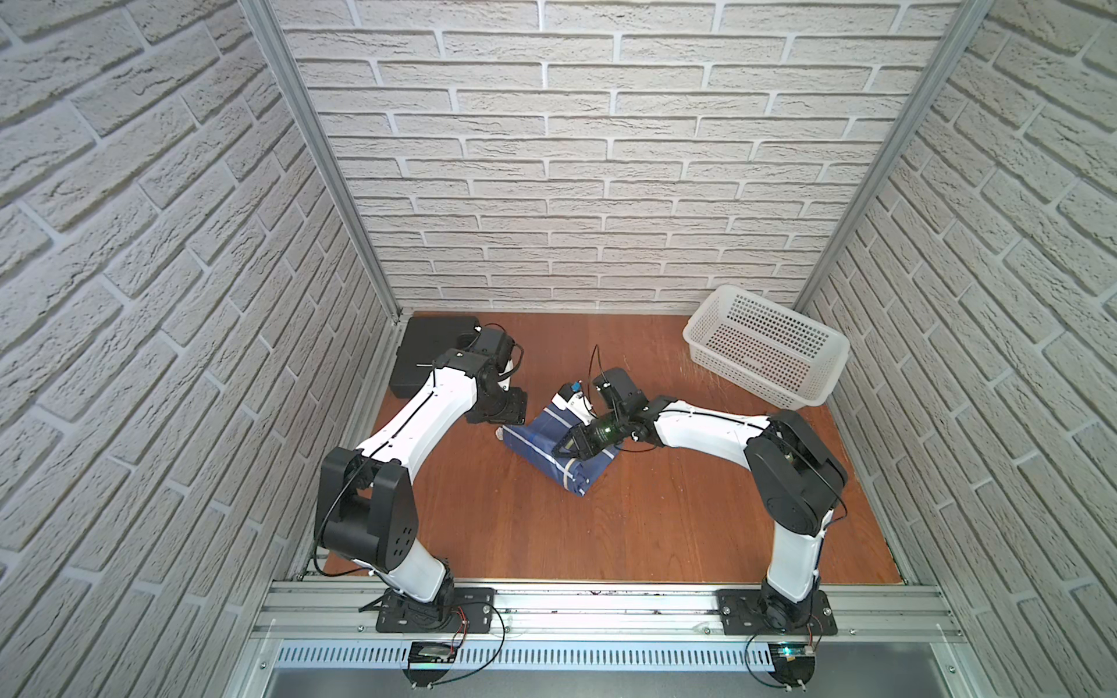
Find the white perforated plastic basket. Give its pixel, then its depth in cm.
(785, 359), 112.0 cm
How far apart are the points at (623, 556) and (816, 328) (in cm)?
73.9
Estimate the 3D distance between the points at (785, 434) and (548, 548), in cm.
50.8
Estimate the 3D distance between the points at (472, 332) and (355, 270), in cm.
32.9
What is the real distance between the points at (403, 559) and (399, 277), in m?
0.884
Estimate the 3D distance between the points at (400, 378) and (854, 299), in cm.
111.1
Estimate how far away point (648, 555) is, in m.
0.823
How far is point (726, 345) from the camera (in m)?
1.153
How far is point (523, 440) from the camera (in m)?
0.878
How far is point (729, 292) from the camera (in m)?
1.156
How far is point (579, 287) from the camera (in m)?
1.205
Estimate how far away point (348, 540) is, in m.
0.455
